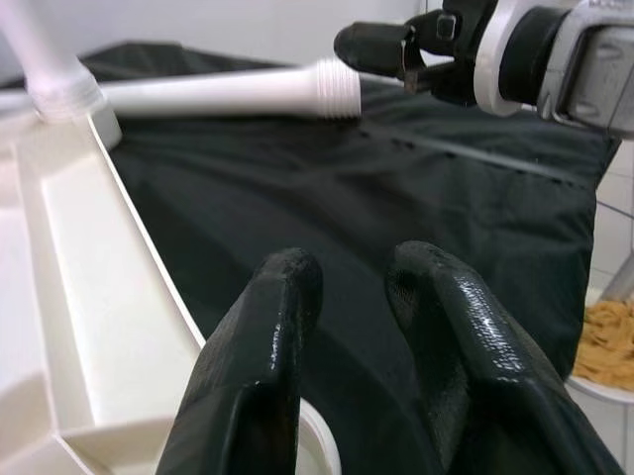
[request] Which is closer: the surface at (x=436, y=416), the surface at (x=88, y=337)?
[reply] The surface at (x=436, y=416).
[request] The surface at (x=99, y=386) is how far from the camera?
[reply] 152 mm.
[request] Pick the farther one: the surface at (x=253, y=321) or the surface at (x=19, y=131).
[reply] The surface at (x=19, y=131).
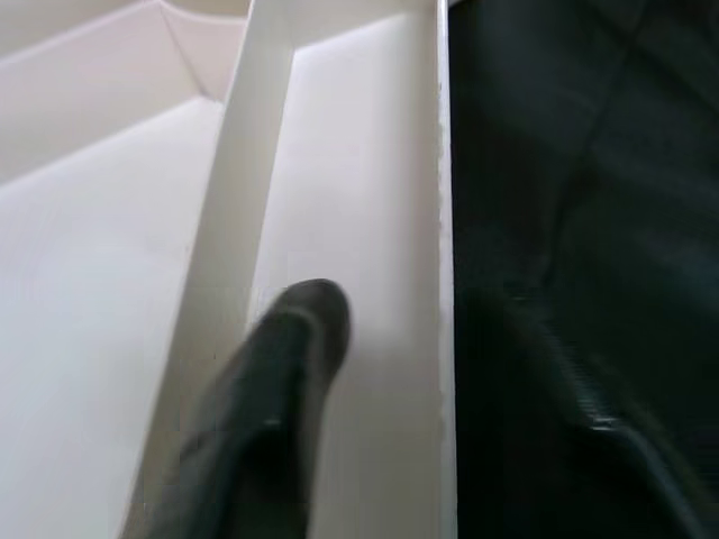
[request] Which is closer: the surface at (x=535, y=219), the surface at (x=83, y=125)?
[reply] The surface at (x=535, y=219).
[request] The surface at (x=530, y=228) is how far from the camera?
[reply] 134 mm.
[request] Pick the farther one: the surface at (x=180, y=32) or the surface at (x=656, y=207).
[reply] The surface at (x=180, y=32).
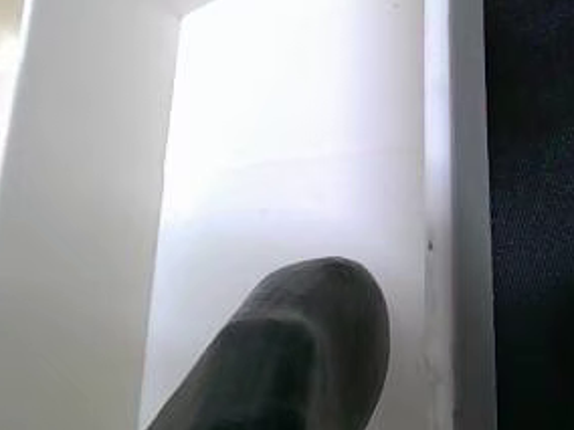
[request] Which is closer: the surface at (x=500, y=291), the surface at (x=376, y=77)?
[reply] The surface at (x=500, y=291).
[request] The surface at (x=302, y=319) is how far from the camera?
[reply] 79 mm.
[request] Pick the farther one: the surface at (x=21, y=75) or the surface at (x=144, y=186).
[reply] The surface at (x=144, y=186).
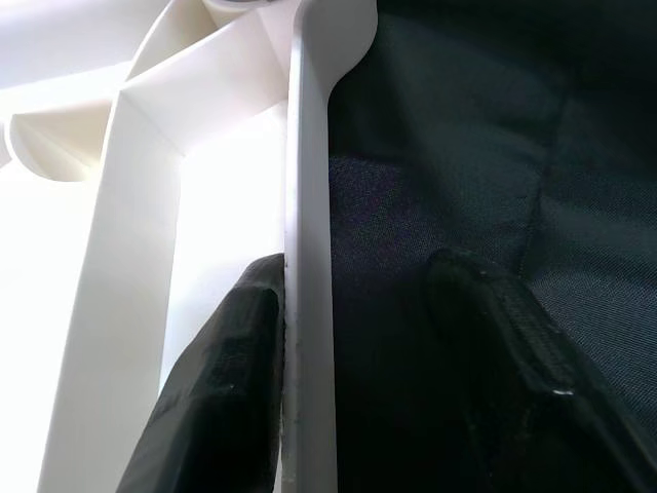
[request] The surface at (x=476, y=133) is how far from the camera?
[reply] 119 mm.
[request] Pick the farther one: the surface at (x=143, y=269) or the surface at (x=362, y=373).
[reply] The surface at (x=143, y=269).
